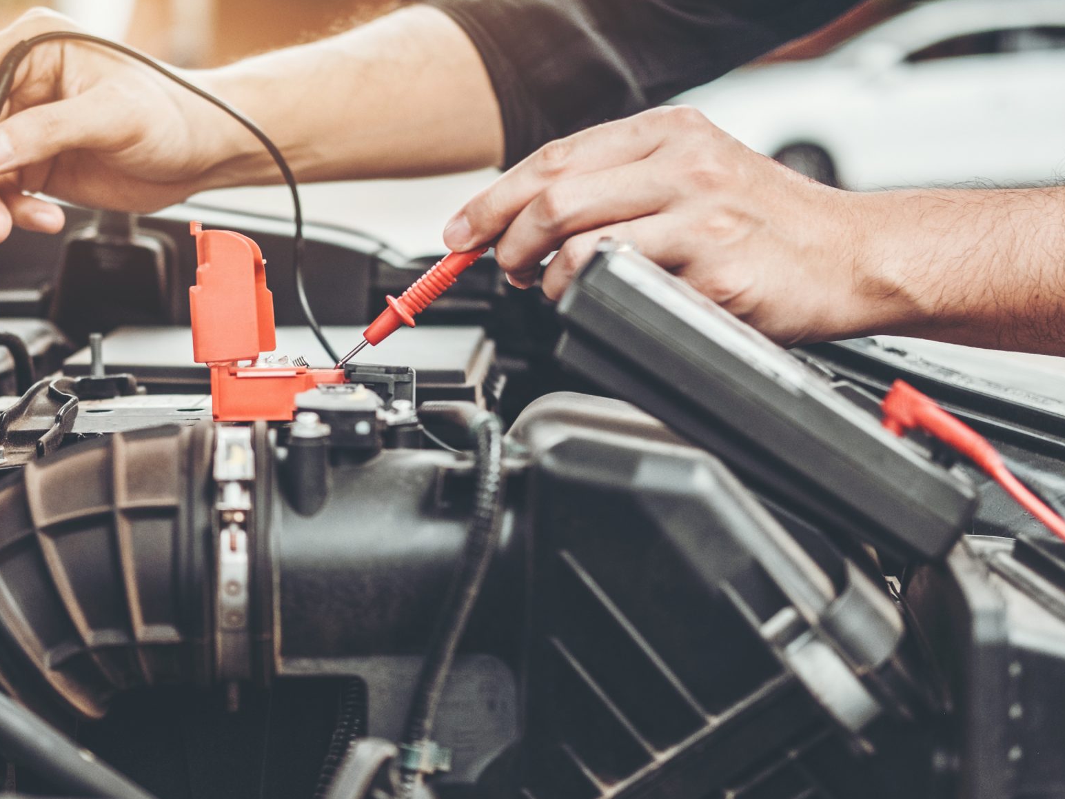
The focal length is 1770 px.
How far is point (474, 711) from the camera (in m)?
0.595
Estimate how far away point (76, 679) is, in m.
0.605
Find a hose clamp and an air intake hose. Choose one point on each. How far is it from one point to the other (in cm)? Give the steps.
Hose clamp: at (233, 549), depth ≈ 58.7 cm
Air intake hose: at (12, 608), depth ≈ 59.2 cm
Gap in the image plane ≈ 7.7 cm
Depth gap = 59.2 - 58.7 = 0.5 cm
Straight-line distance = sqrt(gap in the image plane^2 + depth gap^2) = sqrt(7.7^2 + 0.5^2) = 7.7 cm
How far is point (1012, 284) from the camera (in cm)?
73.5
